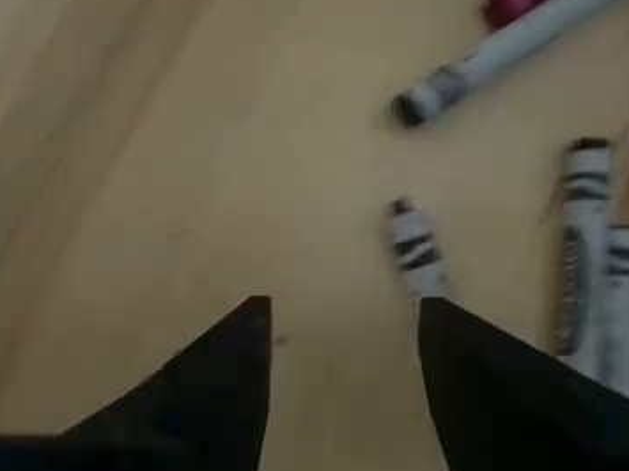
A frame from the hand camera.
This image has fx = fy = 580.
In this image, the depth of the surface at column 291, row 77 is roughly 5.1 inches.
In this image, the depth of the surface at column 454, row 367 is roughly 3.5 inches.
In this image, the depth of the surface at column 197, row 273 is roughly 4.8 inches.
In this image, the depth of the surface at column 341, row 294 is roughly 5.0 inches.
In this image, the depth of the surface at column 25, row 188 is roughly 4.7 inches.
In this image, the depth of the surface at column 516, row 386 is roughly 2.8 inches.
